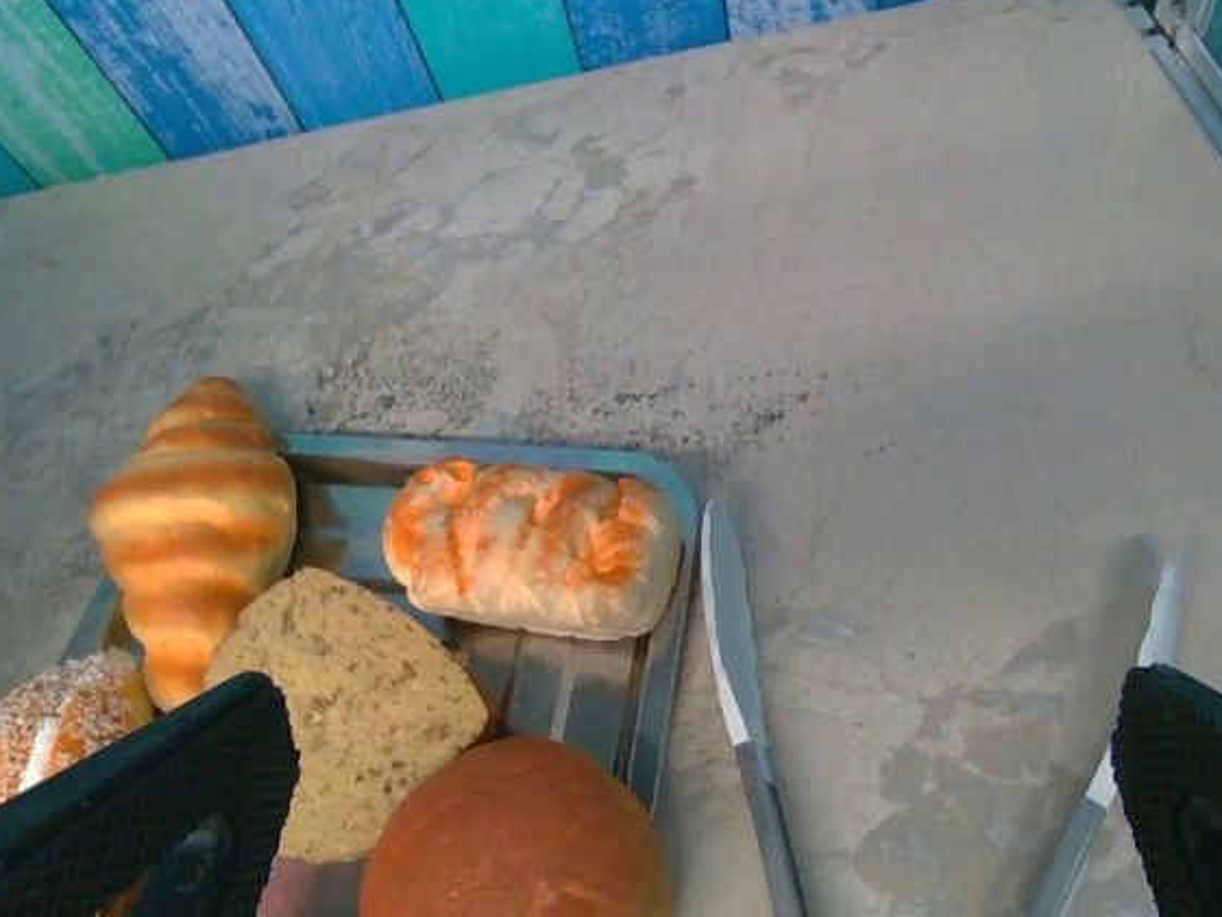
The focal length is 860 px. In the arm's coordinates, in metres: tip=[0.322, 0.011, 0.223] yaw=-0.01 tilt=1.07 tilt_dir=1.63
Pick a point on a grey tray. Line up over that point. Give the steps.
Grey tray: at (589, 695)
Where the gripper would land: (798, 889)
Error right in the picture ≈ -0.075 m
Error up in the picture ≈ 0.066 m
Picture right, in the arm's axes = (cos(yaw), sin(yaw)) = (cos(-0.01), sin(-0.01)) = (1.000, -0.010)
Picture up, in the arm's axes = (-sin(yaw), cos(yaw)) = (0.010, 1.000)
Move = error right · picture right + error up · picture up = -0.075 · (1.000, -0.010) + 0.066 · (0.010, 1.000) = (-0.074, 0.067) m
Goal = tip + move = (0.322, 0.011) + (-0.074, 0.067) = (0.248, 0.078) m
Distance to move = √((-0.074)² + 0.067²) = 0.100 m
Lined up before the move (within 0.02 m)? 0.100 ≥ 0.02, so no
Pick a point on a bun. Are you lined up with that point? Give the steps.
Bun: at (521, 848)
Where the gripper would land: (798, 889)
Error right in the picture ≈ -0.076 m
Error up in the picture ≈ 0.007 m
Picture right, in the arm's axes = (cos(yaw), sin(yaw)) = (cos(-0.01), sin(-0.01)) = (1.000, -0.010)
Picture up, in the arm's axes = (-sin(yaw), cos(yaw)) = (0.010, 1.000)
Move = error right · picture right + error up · picture up = -0.076 · (1.000, -0.010) + 0.007 · (0.010, 1.000) = (-0.076, 0.008) m
Goal = tip + move = (0.322, 0.011) + (-0.076, 0.008) = (0.246, 0.019) m
Distance to move = √((-0.076)² + 0.008²) = 0.076 m
Lined up (within 0.02 m)? 0.076 ≥ 0.02, so no
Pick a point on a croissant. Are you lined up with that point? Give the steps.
Croissant: at (192, 526)
Where the gripper would land: (798, 889)
Error right in the picture ≈ -0.228 m
Error up in the picture ≈ 0.126 m
Picture right, in the arm's axes = (cos(yaw), sin(yaw)) = (cos(-0.01), sin(-0.01)) = (1.000, -0.010)
Picture up, in the arm's axes = (-sin(yaw), cos(yaw)) = (0.010, 1.000)
Move = error right · picture right + error up · picture up = -0.228 · (1.000, -0.010) + 0.126 · (0.010, 1.000) = (-0.227, 0.128) m
Goal = tip + move = (0.322, 0.011) + (-0.227, 0.128) = (0.095, 0.139) m
Distance to move = √((-0.227)² + 0.128²) = 0.261 m
Lined up (within 0.02 m)? 0.261 ≥ 0.02, so no
